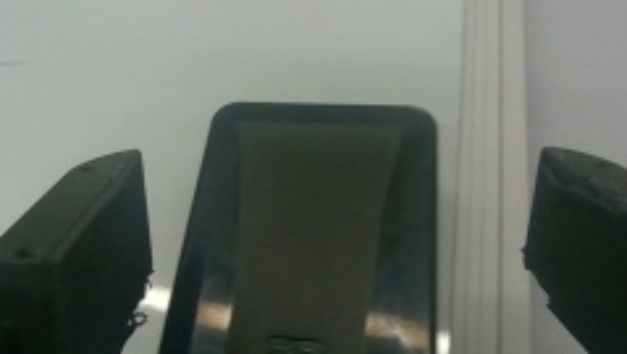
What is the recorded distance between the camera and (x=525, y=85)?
0.173 meters

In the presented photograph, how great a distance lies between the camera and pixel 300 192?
0.375ft

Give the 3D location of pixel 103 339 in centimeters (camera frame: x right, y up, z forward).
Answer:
(-3.0, -2.3, 8.0)

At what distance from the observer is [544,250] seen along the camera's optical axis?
3.83 inches

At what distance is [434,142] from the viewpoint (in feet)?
0.388

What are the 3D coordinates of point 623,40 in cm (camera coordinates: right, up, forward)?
(9.6, 4.2, 17.9)

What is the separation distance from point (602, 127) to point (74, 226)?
0.146 m

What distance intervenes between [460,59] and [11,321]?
13.8cm

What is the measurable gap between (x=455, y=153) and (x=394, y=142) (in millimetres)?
39

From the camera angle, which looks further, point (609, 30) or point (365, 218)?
point (609, 30)

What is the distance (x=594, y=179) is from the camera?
0.287 ft

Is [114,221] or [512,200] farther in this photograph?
[512,200]

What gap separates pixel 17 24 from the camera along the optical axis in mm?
189

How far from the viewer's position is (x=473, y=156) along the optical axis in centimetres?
14.9

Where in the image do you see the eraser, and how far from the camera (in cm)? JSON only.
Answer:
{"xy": [308, 310], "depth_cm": 10.2}

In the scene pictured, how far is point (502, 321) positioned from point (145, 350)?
8.1 cm

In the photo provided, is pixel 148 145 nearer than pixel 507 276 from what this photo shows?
No

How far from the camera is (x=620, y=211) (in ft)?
0.262
